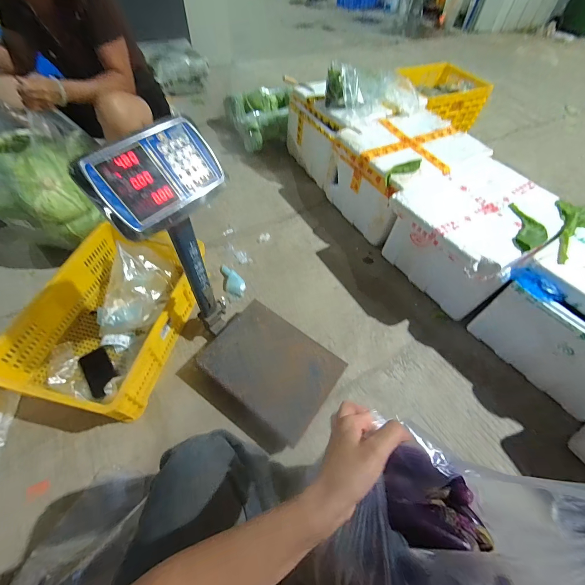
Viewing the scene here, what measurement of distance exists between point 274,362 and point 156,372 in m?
0.386

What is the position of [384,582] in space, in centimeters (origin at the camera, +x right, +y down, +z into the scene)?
(12.9, 40.6, 39.8)

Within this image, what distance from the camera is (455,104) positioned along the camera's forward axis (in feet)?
5.873

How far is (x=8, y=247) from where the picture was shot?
1.149 m

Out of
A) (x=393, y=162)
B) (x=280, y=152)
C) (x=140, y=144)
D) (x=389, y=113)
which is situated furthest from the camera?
(x=280, y=152)

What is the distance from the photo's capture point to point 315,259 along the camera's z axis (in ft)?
4.307

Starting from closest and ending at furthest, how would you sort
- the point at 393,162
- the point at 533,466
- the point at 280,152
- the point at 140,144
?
the point at 140,144
the point at 533,466
the point at 393,162
the point at 280,152

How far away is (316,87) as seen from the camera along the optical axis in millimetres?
1512

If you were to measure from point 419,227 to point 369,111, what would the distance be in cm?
67.1

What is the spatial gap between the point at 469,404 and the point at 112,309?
1.279 m

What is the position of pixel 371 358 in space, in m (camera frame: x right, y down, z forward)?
(0.292, 0.242, 1.050)

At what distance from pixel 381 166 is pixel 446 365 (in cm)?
84.6

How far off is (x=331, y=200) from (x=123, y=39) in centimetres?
103.0

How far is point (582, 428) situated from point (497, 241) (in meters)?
0.653

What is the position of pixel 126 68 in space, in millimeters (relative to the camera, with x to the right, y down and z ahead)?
(-594, -804, 1019)

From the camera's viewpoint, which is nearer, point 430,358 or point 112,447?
point 112,447

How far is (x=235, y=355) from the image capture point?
3.003 feet

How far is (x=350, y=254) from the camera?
1.337 m

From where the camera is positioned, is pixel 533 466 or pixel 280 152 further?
pixel 280 152

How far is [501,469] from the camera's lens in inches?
33.93

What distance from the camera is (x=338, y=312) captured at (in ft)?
3.765

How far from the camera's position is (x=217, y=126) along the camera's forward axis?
77.25 inches
